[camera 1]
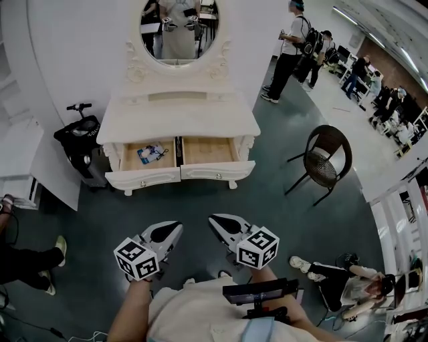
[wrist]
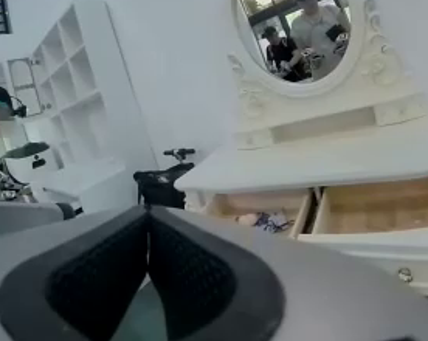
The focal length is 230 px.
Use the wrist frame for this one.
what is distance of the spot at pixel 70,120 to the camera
166.1cm
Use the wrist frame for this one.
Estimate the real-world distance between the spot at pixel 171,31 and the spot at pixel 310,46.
71.4cm
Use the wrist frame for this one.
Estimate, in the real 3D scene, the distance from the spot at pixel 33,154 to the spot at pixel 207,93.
223.6cm
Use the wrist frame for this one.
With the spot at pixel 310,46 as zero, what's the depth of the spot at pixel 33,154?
132.3cm
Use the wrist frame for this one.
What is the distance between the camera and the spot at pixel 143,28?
115.8cm
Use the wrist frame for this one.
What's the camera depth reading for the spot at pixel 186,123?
130.2cm
